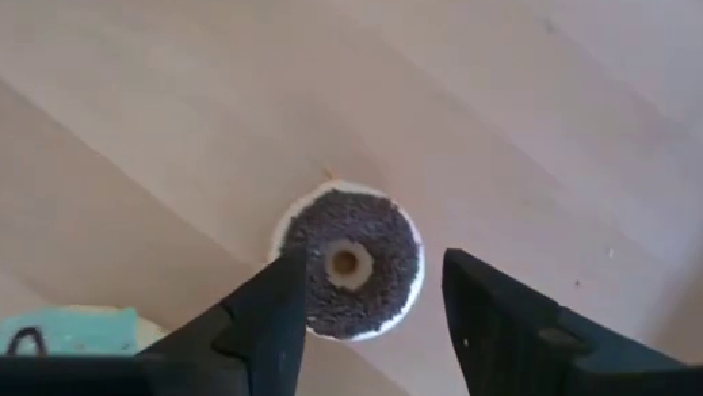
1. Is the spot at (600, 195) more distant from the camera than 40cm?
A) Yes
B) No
B
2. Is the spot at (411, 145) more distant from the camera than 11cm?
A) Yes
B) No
A
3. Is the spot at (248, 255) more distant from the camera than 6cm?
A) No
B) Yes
B
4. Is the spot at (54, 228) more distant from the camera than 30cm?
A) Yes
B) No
B
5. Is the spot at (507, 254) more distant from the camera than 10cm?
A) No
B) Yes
B
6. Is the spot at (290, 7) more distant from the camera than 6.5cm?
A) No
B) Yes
B
